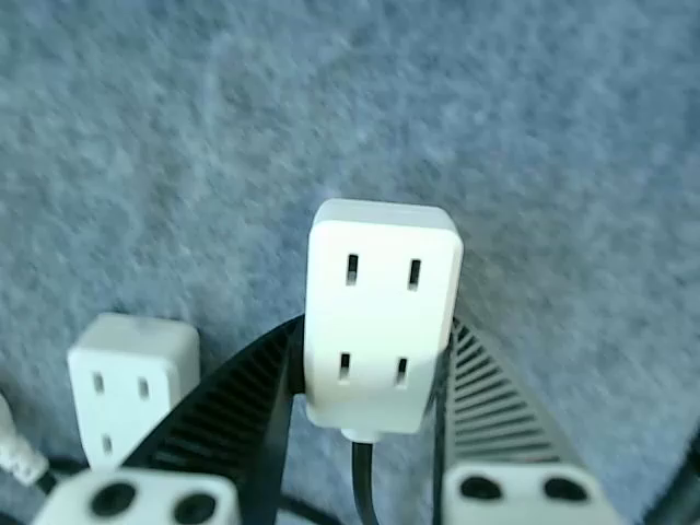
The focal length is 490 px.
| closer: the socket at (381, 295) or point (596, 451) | socket at (381, 295) |
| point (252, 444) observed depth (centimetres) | 8.9 |
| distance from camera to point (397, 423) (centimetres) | 12.0 |
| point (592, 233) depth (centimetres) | 13.4 |
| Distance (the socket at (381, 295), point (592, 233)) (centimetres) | 6.6 |
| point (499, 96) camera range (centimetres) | 12.4 |
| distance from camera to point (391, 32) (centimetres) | 12.0 |
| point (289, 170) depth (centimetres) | 13.4 |
